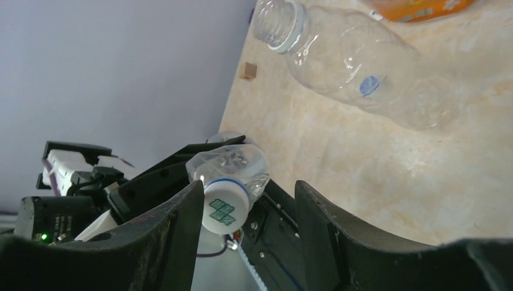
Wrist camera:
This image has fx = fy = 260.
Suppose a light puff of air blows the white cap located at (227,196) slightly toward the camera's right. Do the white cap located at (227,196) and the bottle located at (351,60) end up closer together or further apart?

Closer together.

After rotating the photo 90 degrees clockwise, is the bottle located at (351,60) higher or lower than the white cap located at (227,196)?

Lower.

